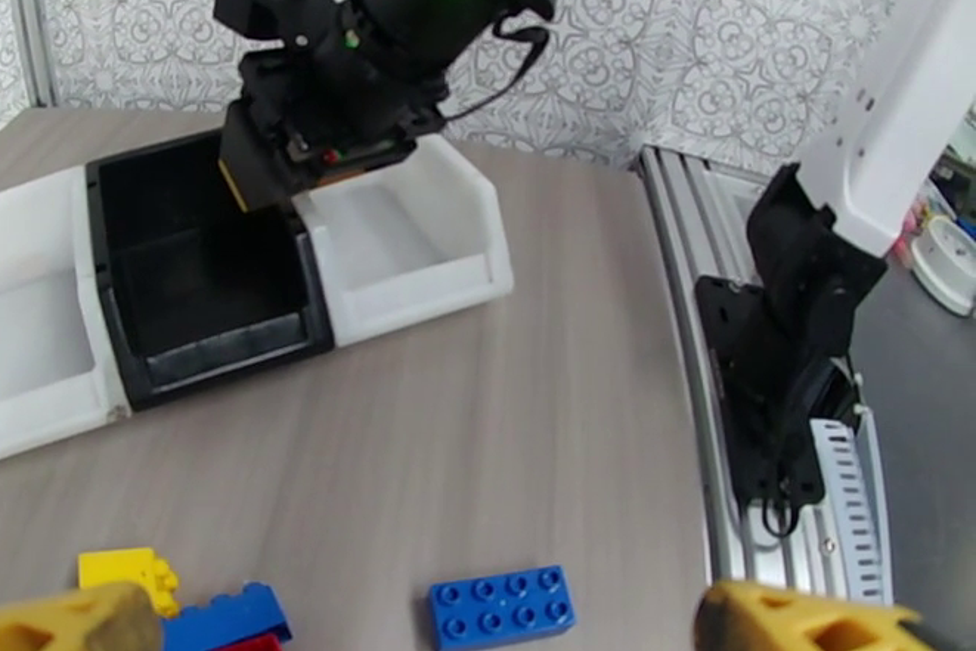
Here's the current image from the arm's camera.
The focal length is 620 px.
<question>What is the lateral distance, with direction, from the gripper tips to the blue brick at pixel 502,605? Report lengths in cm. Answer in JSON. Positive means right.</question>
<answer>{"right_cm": 3.7}</answer>
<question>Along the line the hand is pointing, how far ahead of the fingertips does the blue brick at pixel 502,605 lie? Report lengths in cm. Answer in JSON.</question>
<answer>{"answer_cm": 11.1}</answer>
